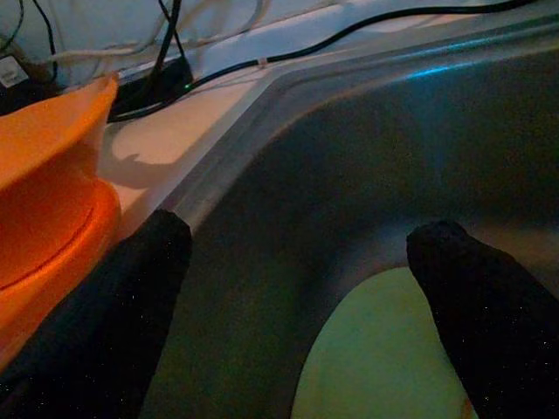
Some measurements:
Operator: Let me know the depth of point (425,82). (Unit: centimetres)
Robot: Somewhere near 26 centimetres.
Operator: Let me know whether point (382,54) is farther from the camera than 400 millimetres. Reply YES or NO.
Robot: NO
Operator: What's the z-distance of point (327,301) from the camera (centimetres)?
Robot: Point (327,301) sits about 31 centimetres away.
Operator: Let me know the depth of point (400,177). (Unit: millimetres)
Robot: I'd say 302 millimetres.
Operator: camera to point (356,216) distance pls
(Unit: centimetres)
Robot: It's about 32 centimetres away.
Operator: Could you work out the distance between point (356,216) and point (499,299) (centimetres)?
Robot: The distance is about 25 centimetres.
